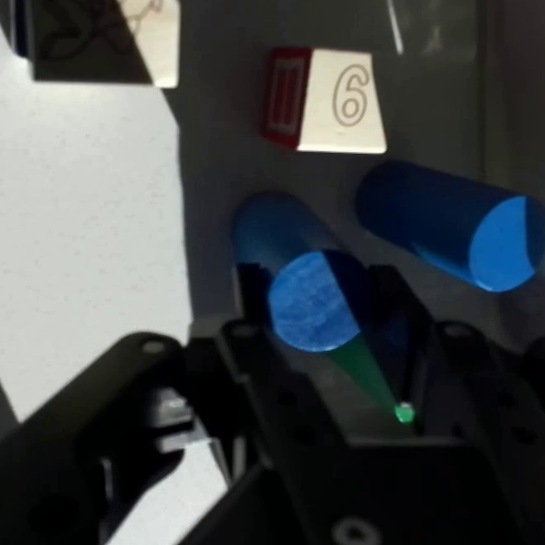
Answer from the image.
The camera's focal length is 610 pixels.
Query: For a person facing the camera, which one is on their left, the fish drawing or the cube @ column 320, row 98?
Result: The cube
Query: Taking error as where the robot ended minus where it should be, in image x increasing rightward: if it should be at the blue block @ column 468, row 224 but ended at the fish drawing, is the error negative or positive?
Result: Negative
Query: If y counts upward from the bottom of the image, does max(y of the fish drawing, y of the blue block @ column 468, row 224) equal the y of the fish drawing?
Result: Yes
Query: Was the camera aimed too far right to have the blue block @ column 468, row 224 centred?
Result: No
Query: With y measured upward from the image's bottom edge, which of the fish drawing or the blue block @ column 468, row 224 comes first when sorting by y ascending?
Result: The blue block
